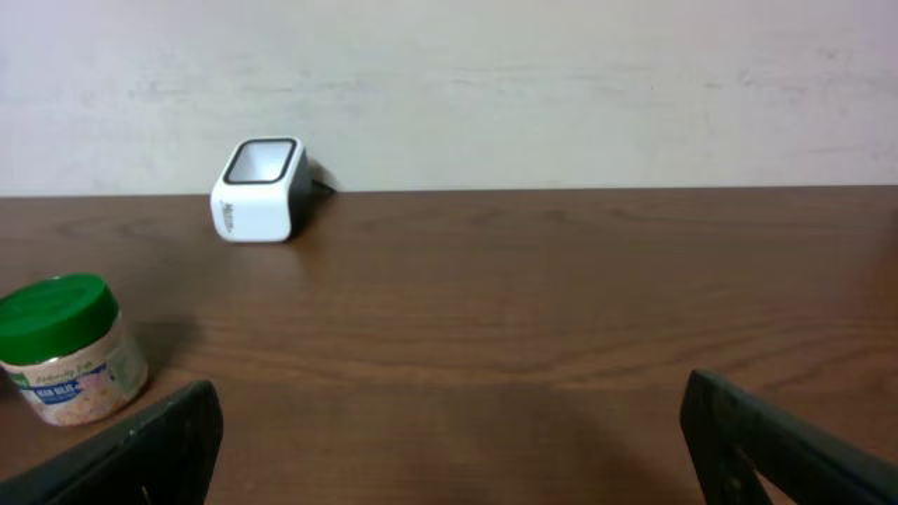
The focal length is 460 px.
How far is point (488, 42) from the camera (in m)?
0.52
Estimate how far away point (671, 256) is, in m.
0.45
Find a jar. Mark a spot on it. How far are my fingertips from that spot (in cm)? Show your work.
Where the fingertips would meet: pixel (443, 417), depth ≈ 9.5 cm
Jar: pixel (73, 362), depth ≈ 27.8 cm
Forward = object depth - fingertip depth = 27.8 - 9.5 = 18.3 cm
Right of the fingertips ≈ -22.9 cm
Down from the fingertips ≈ 3.4 cm
Distance = sqrt(forward^2 + right^2 + down^2) = sqrt(18.3^2 + (-22.9)^2 + 3.4^2) = 29.5 cm
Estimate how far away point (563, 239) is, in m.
0.49
